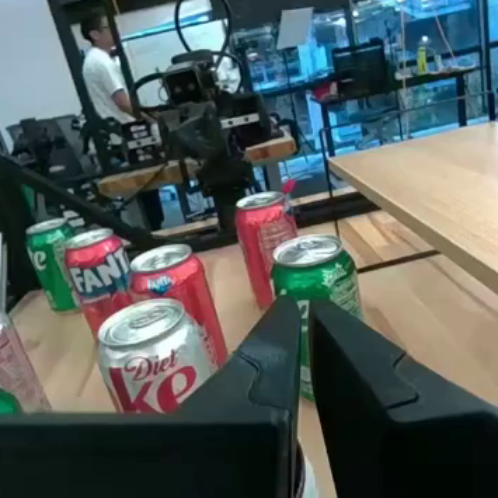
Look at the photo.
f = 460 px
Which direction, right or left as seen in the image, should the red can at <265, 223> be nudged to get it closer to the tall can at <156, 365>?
left
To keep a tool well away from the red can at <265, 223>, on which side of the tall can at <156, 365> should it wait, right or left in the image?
left
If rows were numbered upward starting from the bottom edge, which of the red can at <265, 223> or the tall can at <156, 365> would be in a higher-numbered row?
the red can
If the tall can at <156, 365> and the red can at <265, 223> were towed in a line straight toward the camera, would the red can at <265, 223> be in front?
no
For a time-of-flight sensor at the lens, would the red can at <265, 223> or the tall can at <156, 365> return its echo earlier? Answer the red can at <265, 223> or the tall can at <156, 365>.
the tall can
